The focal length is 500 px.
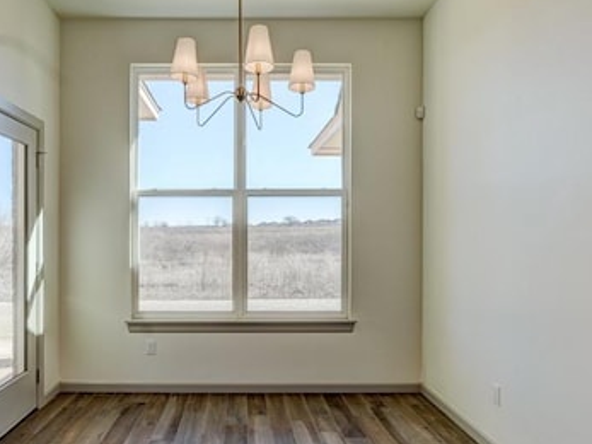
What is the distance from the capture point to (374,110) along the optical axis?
4239 millimetres

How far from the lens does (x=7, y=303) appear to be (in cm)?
308

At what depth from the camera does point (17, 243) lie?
325cm

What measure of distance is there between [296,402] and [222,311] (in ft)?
3.00

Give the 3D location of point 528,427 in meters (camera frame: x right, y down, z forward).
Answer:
(1.18, 1.07, 2.73)

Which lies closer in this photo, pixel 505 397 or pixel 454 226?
pixel 505 397

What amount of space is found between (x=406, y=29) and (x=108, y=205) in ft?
9.27

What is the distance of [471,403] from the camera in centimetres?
335

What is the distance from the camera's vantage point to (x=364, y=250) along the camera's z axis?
4.21 m

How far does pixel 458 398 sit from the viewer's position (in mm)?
3557

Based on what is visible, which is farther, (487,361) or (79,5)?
(79,5)

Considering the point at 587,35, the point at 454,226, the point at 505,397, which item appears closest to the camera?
the point at 587,35

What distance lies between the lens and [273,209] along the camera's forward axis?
4.17 metres

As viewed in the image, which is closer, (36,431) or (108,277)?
(36,431)

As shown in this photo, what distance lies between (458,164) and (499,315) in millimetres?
1086

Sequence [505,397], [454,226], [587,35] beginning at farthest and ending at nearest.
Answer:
1. [454,226]
2. [505,397]
3. [587,35]

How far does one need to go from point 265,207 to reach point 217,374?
1418 mm

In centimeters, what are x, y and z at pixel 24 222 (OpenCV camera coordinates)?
(-191, 1, 334)

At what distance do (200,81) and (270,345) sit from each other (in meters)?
2.22

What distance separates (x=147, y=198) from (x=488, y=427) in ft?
9.57

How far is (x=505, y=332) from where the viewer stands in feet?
9.73

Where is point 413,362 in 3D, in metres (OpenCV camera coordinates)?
(0.94, 1.16, 4.22)

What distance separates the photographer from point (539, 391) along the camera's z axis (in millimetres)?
2642
